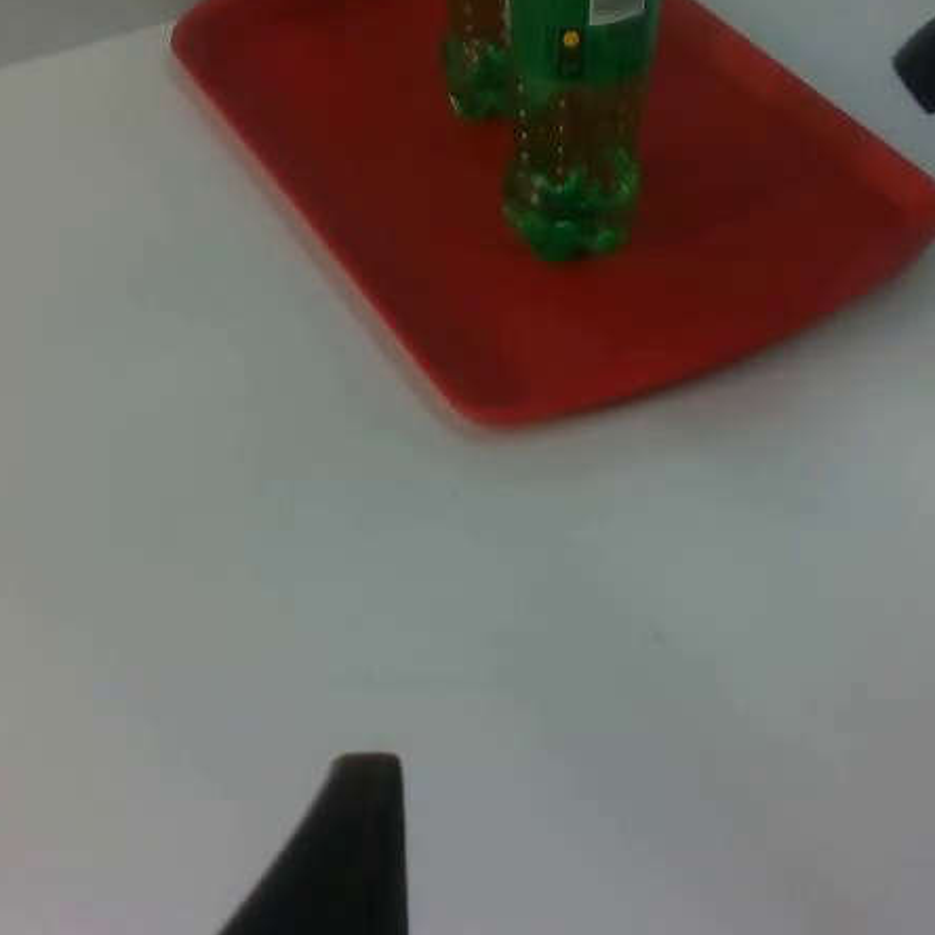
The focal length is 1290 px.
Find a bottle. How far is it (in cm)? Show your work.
Location: (582, 11)
Opposite edges: (515, 107), (641, 108)
Span in pixels = √((641 − 515)² + (108 − 107)²) = 126 px
Physical span ≈ 5.2 cm
Distance from the camera = focal length × physical span / span in pixels = 1290 × 5.2 / 126 = 53.2 cm
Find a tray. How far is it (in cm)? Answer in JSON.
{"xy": [778, 211], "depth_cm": 60.2}
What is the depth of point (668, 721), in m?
0.440
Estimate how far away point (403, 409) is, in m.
0.537
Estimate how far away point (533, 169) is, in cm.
56.2
